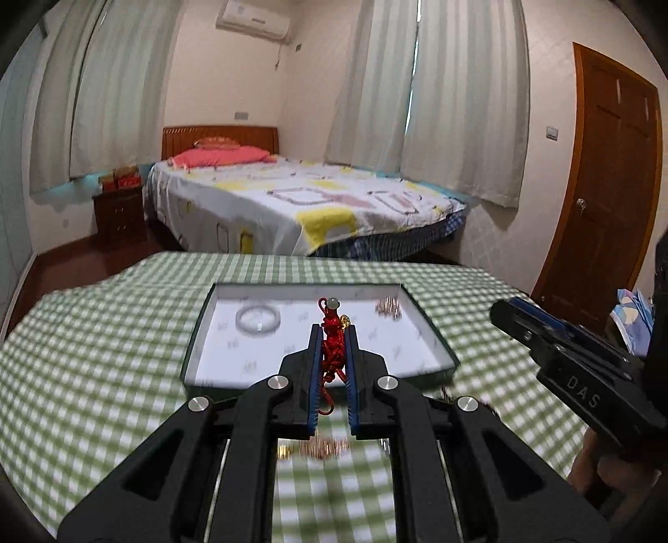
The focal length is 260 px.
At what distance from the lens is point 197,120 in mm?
1949

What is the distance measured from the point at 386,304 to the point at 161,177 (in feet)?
6.195

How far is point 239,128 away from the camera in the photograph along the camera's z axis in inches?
90.28

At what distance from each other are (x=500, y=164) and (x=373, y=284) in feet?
4.871

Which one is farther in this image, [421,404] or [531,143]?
[531,143]

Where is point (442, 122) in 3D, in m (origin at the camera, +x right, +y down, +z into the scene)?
(0.749, -1.012, 1.449)

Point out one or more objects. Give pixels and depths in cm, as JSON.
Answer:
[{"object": "tray", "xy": [434, 338], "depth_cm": 34.2}, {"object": "red knotted charm", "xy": [332, 349], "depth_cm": 11.3}]

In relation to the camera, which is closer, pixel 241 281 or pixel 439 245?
pixel 241 281

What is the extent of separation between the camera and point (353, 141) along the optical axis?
197.9 cm

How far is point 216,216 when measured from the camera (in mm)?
893

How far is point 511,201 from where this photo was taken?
4.378ft

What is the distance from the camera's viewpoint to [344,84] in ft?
5.905

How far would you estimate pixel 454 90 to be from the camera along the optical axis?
1303 mm

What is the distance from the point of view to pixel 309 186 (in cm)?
106.7

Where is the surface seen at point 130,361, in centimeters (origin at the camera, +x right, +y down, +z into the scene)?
(-27.0, 12.2, 24.7)

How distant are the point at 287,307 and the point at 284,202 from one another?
43.9 centimetres

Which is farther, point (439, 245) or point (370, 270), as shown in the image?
point (439, 245)

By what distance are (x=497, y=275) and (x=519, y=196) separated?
587 millimetres
